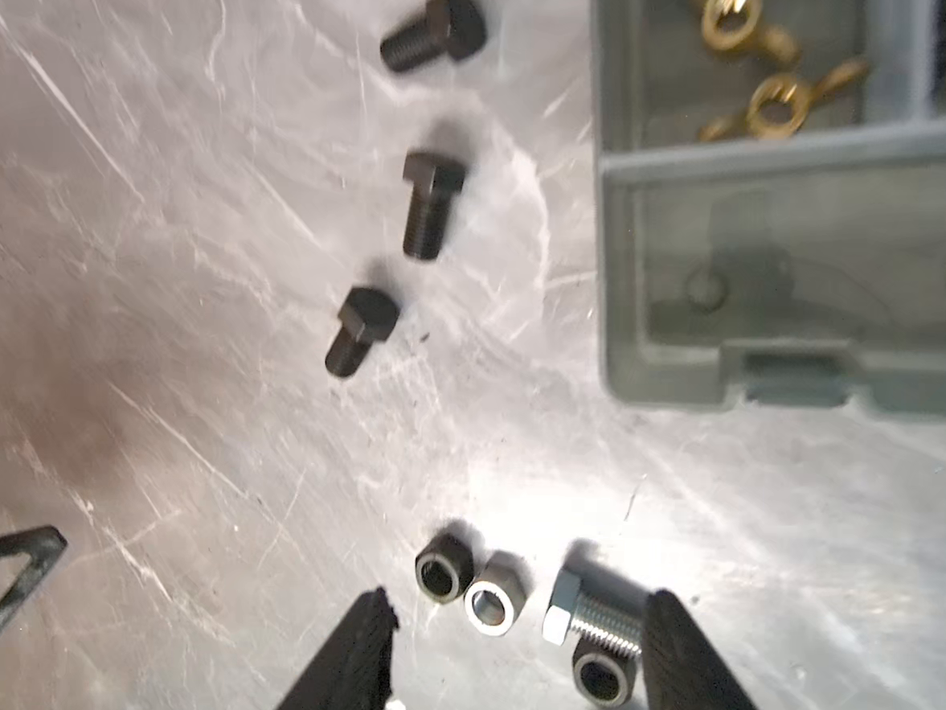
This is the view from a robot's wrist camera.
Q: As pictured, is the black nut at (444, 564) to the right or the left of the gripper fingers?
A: left
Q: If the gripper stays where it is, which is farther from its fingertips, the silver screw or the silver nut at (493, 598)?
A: the silver nut
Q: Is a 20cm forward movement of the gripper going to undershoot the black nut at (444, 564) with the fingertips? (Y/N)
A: N
